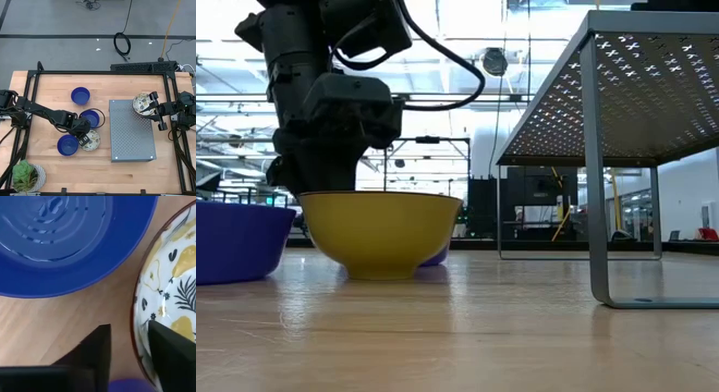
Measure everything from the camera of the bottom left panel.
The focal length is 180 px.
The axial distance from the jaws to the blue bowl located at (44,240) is 2.8 centimeters.
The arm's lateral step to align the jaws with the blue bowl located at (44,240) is 5.5 centimeters to the left.
